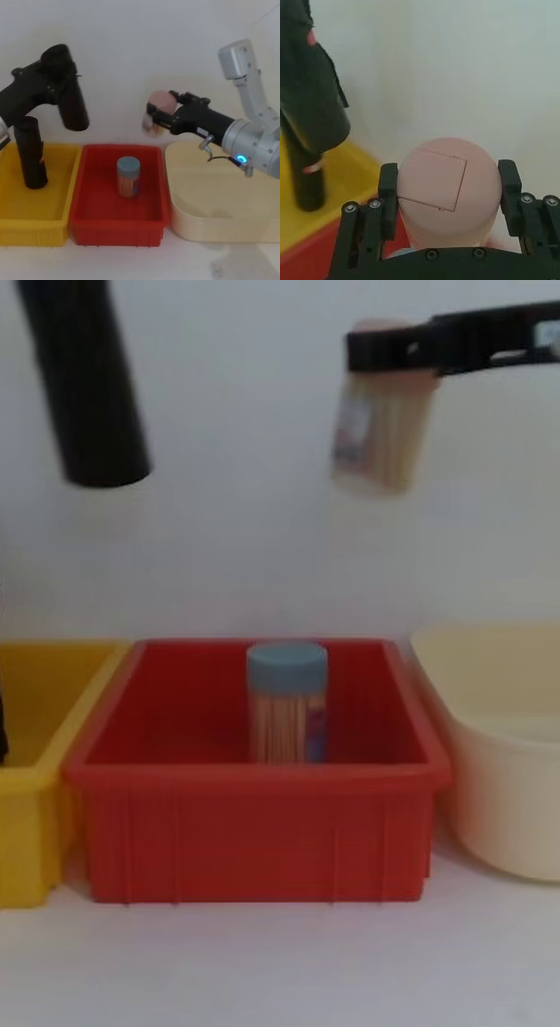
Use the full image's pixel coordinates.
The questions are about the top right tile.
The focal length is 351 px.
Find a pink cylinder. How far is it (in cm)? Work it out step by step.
Location: (445, 193)
Endpoints: (397, 195), (501, 189)
Size in pixels = √((501 - 397)² + (195 - 189)²) = 104 px
Physical size ≈ 4.8 cm
Depth = focal length × physical size / size in pixels = 351 × 4.8 / 104 = 16.2 cm
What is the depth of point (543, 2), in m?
0.264
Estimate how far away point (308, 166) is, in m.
0.405
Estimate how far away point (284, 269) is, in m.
0.332
